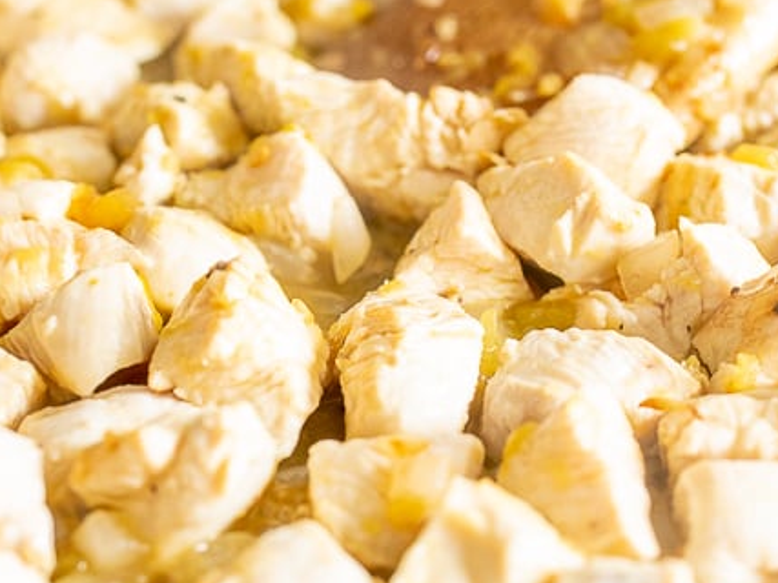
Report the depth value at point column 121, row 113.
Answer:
17.3 inches
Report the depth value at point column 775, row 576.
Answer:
14.0 inches
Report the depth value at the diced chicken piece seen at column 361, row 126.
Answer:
16.8 inches
